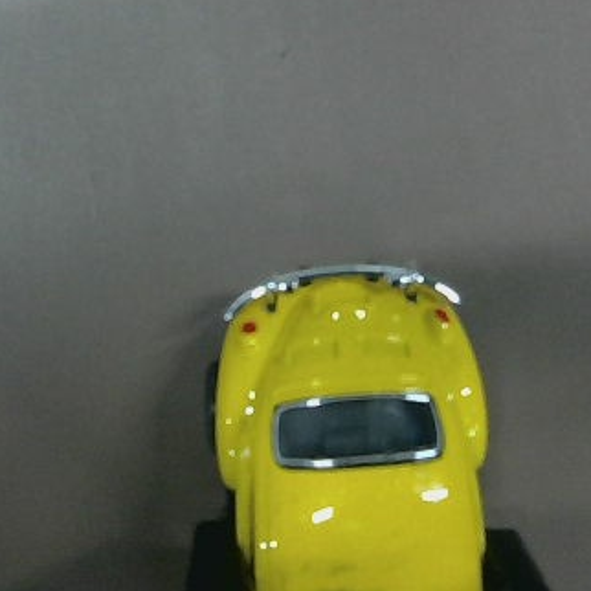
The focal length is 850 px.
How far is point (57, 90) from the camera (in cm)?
15.9
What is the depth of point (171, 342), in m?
0.165
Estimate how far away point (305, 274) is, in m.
0.158
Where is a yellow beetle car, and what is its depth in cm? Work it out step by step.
Position in the image: (351, 421)
Endpoints: (232, 492), (478, 485)
Size in pixels = √((478 - 232)² + (492 - 485)²) = 246 px
True size ≈ 3.9 cm
Depth = focal length × true size / size in pixels = 850 × 3.9 / 246 = 13.5 cm
